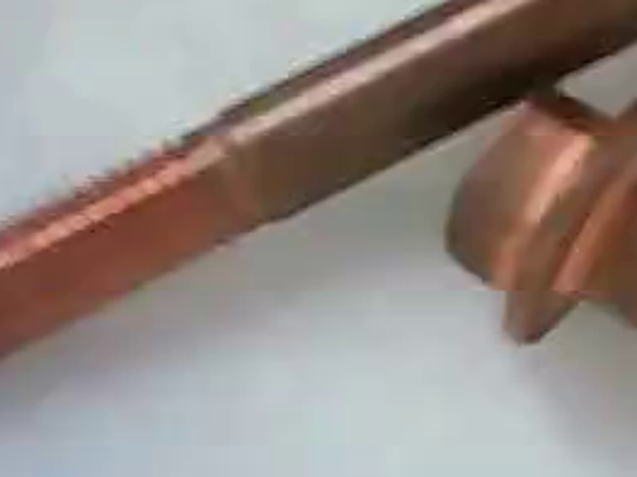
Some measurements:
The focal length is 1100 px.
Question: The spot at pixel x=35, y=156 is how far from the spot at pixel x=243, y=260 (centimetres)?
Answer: about 3.9 cm

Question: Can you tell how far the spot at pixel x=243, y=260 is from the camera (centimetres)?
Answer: about 19.8 cm

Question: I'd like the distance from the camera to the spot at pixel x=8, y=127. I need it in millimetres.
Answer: about 187 mm

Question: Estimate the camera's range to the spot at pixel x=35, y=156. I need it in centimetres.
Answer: about 18.9 cm

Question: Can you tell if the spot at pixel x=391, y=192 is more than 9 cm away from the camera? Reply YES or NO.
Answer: YES

